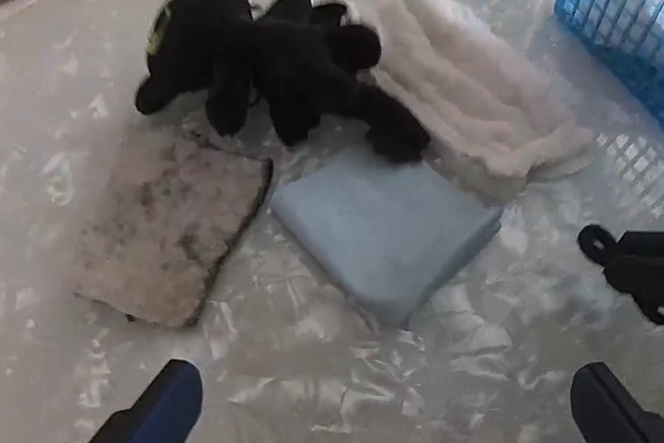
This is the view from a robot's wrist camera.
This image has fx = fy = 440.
If this photo were rotated 90 degrees counterclockwise, would the grey speckled cloth at 167,235 end up nearer the bottom or top?
=> Bottom.
After a horizontal flip of this frame, like a selfie preview, where would the grey speckled cloth at 167,235 appear: left or right?
=> Right.
